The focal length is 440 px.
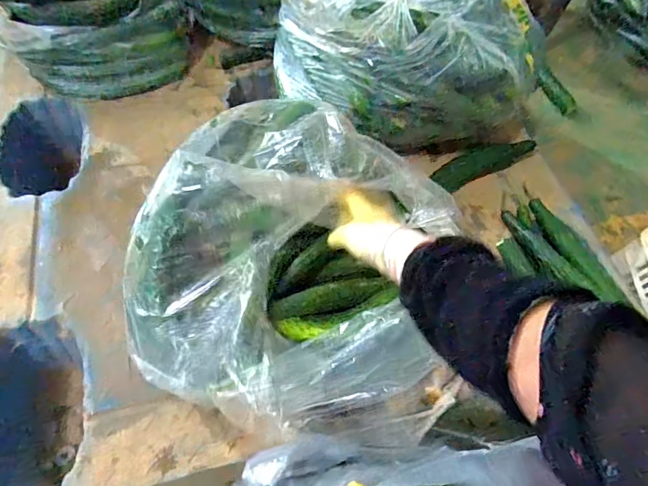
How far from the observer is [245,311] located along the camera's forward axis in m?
0.505

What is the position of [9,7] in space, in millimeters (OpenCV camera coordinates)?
(-522, -391, 730)

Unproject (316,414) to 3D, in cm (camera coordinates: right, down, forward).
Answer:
(-0.9, 22.0, 56.2)

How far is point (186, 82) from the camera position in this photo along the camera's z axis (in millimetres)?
911

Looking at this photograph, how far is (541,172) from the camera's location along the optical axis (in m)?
0.803

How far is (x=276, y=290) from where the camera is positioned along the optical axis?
1.852ft

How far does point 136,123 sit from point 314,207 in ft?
1.589

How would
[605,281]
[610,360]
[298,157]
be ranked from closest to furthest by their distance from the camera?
[610,360], [298,157], [605,281]

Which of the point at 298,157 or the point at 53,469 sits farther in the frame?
the point at 53,469

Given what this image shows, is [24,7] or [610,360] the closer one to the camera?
[610,360]

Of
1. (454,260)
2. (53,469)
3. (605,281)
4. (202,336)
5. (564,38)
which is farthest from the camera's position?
(564,38)

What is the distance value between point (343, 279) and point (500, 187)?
0.376 m

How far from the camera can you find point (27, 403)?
637mm

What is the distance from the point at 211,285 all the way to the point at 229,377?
0.380ft

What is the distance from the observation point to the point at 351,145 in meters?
0.629

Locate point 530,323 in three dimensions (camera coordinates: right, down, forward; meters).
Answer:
(0.144, 0.056, 0.306)

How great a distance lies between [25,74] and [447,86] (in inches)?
31.46

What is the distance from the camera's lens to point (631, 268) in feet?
2.574

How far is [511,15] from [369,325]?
612mm

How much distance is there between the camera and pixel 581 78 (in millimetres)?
1374

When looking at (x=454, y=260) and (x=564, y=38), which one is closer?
(x=454, y=260)

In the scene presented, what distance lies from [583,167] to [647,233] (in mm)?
348

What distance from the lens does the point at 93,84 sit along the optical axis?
84.3 centimetres
